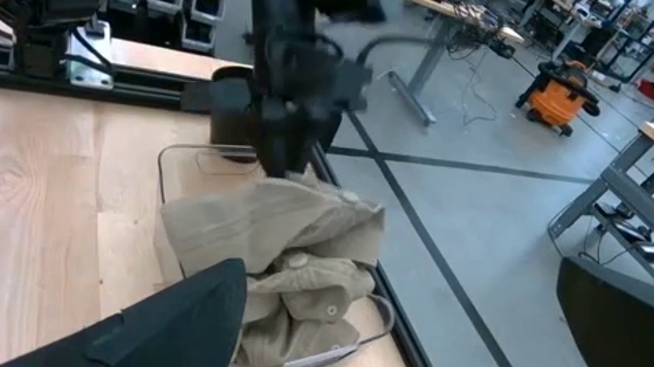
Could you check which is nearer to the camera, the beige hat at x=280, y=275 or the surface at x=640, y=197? beige hat at x=280, y=275
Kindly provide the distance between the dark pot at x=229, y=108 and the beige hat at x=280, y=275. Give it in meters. 0.140
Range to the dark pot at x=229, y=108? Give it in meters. 0.362
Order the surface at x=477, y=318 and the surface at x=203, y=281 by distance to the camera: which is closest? surface at x=203, y=281
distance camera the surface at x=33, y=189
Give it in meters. 0.487
